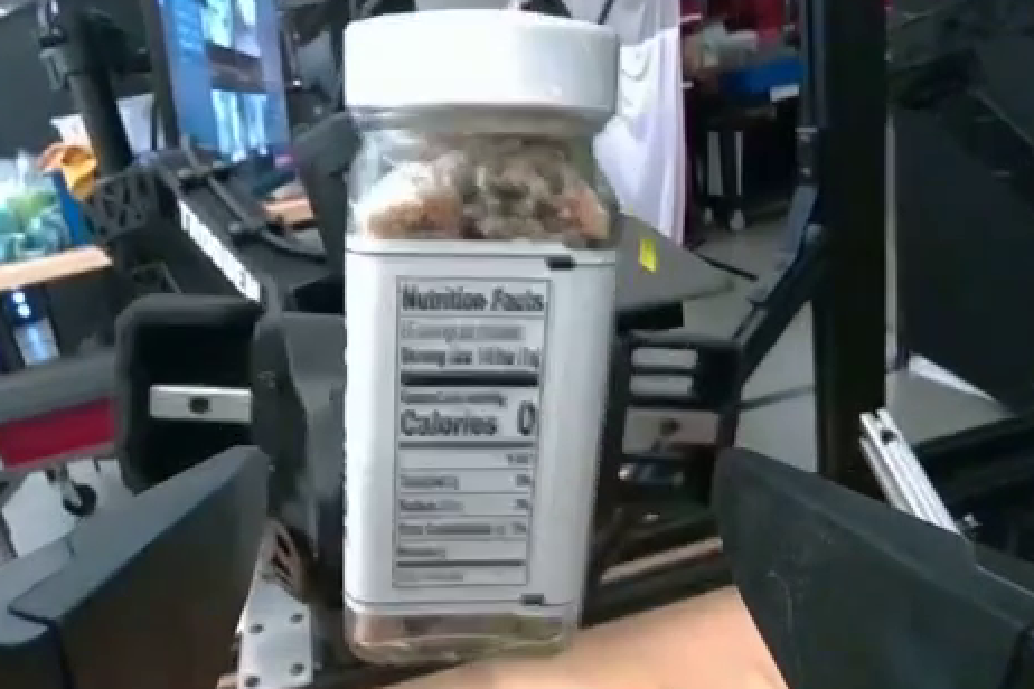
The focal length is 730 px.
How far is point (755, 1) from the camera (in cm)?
477.3
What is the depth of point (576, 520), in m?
0.123
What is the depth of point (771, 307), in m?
0.465
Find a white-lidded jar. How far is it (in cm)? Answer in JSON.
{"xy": [480, 86], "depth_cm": 10.3}
